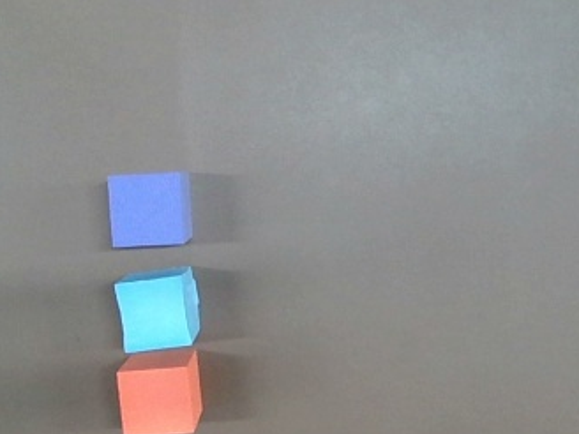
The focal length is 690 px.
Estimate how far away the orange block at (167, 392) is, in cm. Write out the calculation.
True size ≈ 7.0 cm
Edges: (118, 397), (199, 389)
Size in pixels = √((199 - 118)² + (397 - 389)²) = 81 px
Depth = focal length × true size / size in pixels = 690 × 7.0 / 81 = 59.6 cm
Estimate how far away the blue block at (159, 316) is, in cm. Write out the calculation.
True size ≈ 6.7 cm
Edges: (154, 272), (164, 348)
Size in pixels = √((164 - 154)² + (348 - 272)²) = 77 px
Depth = focal length × true size / size in pixels = 690 × 6.7 / 77 = 60.0 cm
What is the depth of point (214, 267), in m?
0.641
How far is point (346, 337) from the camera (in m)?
0.648
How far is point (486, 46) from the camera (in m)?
0.607
